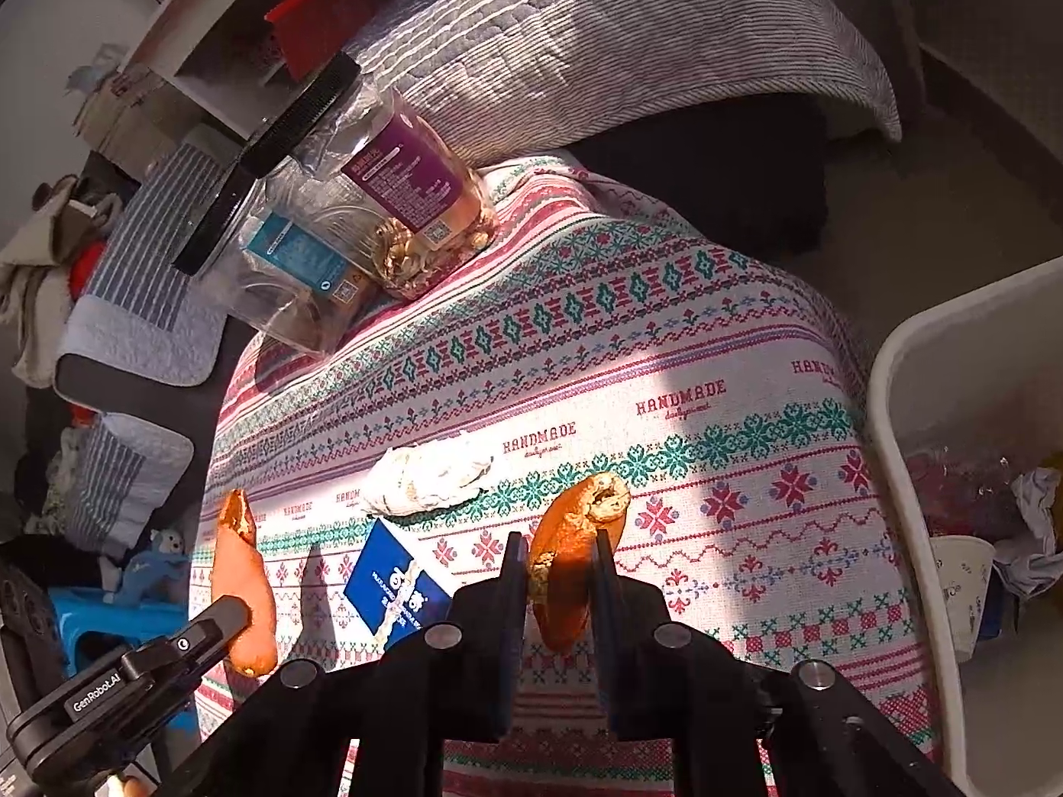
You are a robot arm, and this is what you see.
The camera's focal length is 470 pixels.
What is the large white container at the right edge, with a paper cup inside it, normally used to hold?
Rubbish
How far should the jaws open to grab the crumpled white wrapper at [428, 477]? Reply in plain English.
The crumpled white wrapper at [428, 477] is roughly 1.3 inches across.
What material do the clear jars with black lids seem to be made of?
Plastic
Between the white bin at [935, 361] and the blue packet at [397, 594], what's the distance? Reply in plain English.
The actual distance between the white bin at [935, 361] and the blue packet at [397, 594] is close to 11.2 inches.
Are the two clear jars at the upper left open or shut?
Both jars are shut with their lids on.
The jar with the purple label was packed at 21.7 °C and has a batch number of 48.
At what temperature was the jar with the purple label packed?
21.7 °C
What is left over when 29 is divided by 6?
The remainder is 5.
